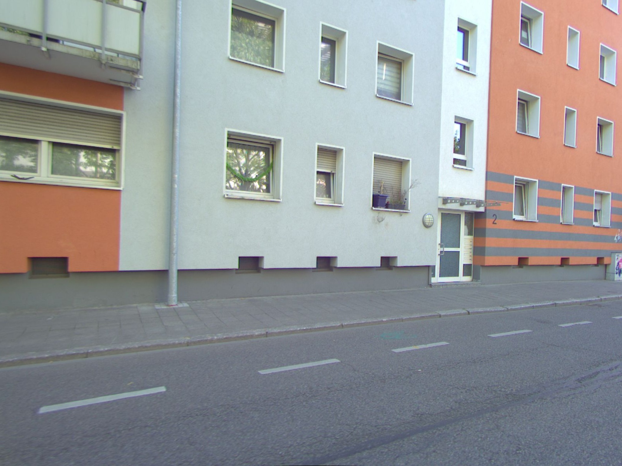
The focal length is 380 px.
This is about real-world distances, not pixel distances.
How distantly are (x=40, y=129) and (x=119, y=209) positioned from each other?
5.87 feet

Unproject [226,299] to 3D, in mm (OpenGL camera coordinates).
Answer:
(-1711, -1297, -7825)

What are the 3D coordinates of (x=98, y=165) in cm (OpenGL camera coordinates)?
(-395, 121, -719)

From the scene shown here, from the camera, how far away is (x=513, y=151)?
40.8 ft

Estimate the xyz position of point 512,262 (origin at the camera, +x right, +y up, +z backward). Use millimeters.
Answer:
(6899, -970, -12963)

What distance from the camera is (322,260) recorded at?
9.46 m

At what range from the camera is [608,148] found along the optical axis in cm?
1537

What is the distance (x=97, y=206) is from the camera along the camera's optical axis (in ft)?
22.3

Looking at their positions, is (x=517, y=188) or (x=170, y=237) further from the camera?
(x=517, y=188)

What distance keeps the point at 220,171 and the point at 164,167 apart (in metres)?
1.06

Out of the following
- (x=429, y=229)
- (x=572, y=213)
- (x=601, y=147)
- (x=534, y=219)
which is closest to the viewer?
(x=429, y=229)

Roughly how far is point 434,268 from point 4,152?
10.4 m

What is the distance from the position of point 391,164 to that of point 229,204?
15.6 ft

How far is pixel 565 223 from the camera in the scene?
45.9 ft

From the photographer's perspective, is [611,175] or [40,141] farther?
[611,175]

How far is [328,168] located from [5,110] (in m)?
6.25

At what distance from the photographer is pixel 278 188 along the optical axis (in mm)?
8481

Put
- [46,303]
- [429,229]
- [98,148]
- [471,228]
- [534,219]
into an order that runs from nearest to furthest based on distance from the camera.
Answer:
[46,303] < [98,148] < [429,229] < [471,228] < [534,219]

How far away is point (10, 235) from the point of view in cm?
624

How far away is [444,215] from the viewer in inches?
458

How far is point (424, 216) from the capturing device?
10.5 m

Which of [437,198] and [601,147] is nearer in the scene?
[437,198]

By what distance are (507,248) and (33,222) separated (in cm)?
1250
